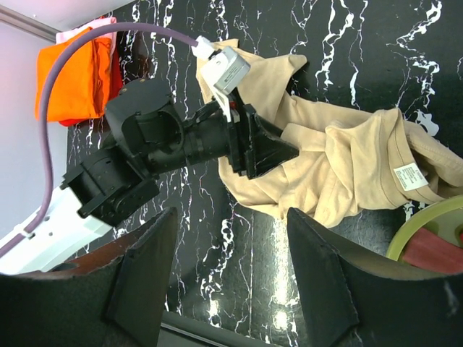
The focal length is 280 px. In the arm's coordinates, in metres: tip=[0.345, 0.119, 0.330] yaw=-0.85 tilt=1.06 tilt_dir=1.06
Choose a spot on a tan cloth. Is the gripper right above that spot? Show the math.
Tan cloth: at (341, 175)
Going straight down, the gripper lands at: (337, 205)
Gap right in the image ≈ 0.009 m
Gap up in the image ≈ 0.040 m
Image right, in the arm's axes = (cos(yaw), sin(yaw)) = (cos(-0.85), sin(-0.85)) = (0.660, -0.751)
Image up, in the arm's axes = (-sin(yaw), cos(yaw)) = (0.751, 0.660)
Move = gap right × image right + gap up × image up = 0.009 × (0.660, -0.751) + 0.040 × (0.751, 0.660) = (0.036, 0.020) m
New position = tip + move = (0.345, 0.119) + (0.036, 0.020) = (0.381, 0.139) m
Distance to move = √(0.036² + 0.020²) = 0.041 m
Lined up (within 0.02 m)? 0.041 ≥ 0.02, so no
